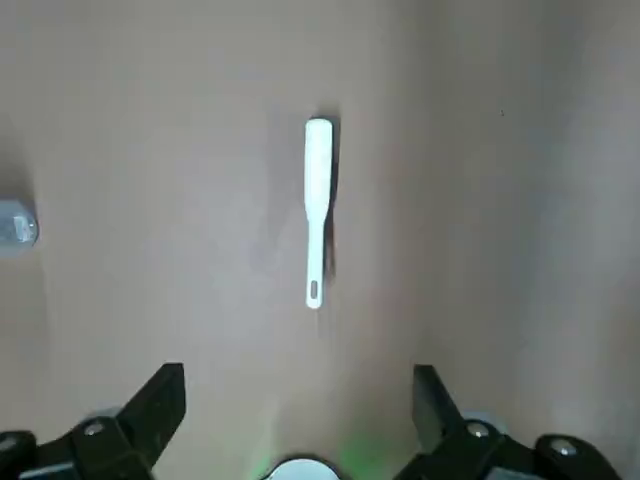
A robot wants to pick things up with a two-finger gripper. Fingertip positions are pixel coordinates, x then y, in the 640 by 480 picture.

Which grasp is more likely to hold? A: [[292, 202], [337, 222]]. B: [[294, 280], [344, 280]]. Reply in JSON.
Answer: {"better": "A", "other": "off_balance"}

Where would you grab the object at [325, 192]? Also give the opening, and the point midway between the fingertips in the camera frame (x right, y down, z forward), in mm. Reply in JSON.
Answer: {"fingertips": [[300, 210], [334, 211]], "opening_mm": 54, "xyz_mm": [-7, -54, 609]}

